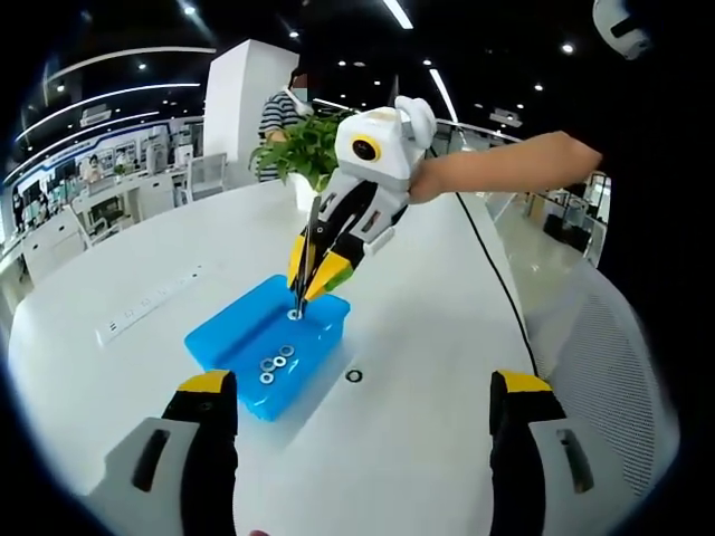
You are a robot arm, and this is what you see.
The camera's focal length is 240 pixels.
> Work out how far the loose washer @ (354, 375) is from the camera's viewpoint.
~24.8 cm
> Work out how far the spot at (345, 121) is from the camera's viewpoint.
~17.4 cm
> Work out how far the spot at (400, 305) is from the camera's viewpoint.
~36.8 cm
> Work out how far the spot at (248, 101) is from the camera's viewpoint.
~221.9 cm
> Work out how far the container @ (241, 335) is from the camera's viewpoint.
~26.4 cm
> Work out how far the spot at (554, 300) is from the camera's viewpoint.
~30.8 cm
